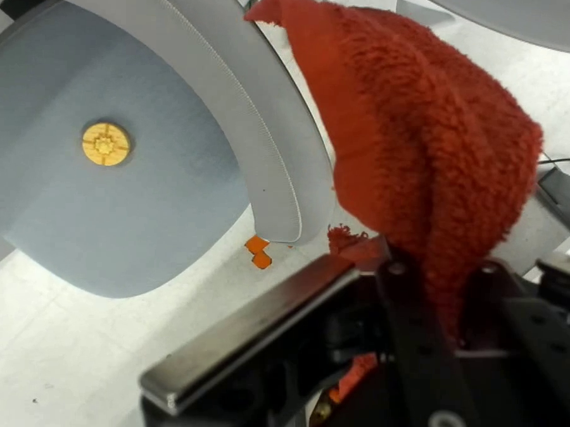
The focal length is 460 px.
- How wide is the yellow disc where the fingers would close on it? No need to be exact.
- 8 centimetres
- Where in the image do you see a chair seat, and how far from the camera (in cm)?
- column 60, row 214, 81 centimetres
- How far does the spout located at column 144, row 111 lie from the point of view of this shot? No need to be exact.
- not in frame
